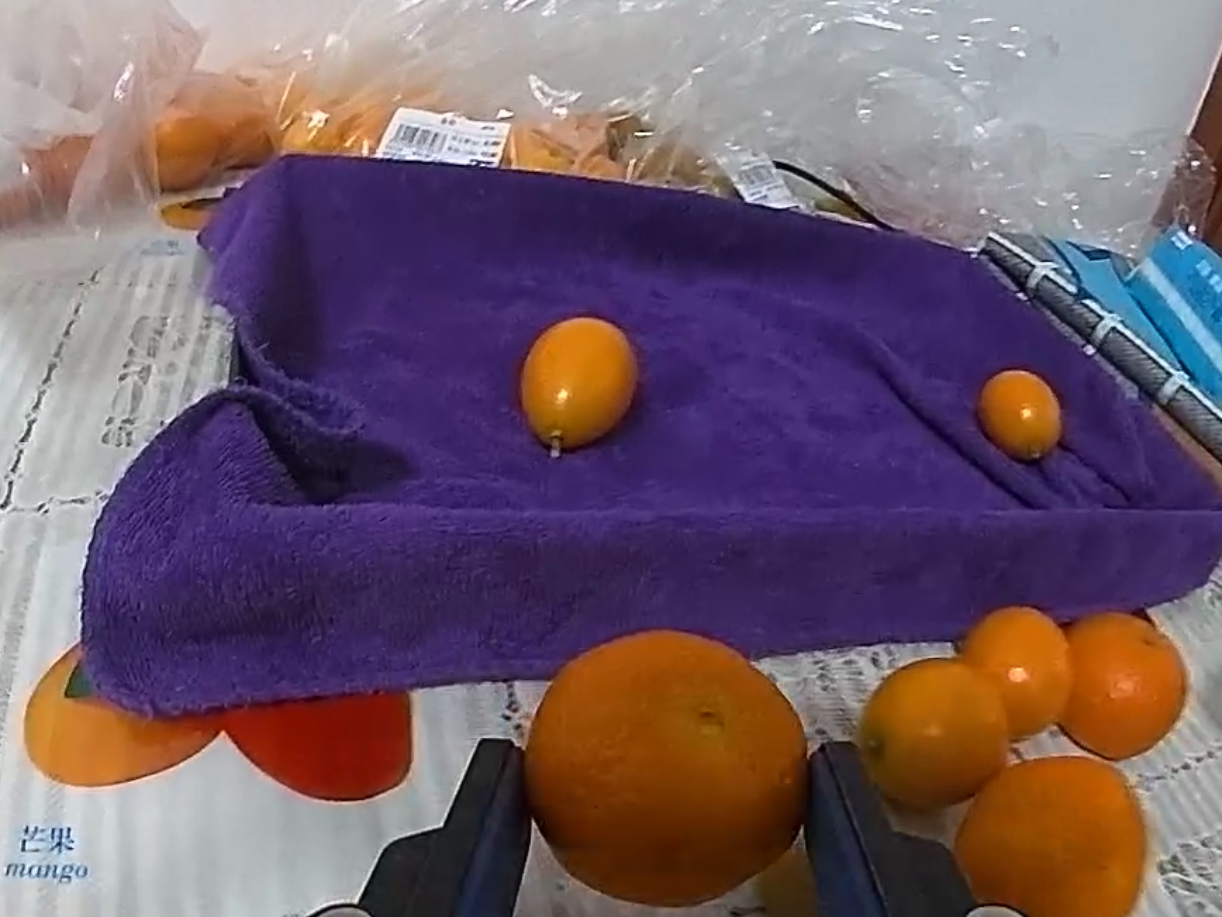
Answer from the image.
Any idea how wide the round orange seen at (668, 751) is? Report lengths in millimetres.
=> 37 mm
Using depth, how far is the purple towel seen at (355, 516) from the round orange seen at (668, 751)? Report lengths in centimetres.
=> Approximately 7.9 cm.
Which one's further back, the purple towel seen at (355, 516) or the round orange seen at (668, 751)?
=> Farther: the purple towel
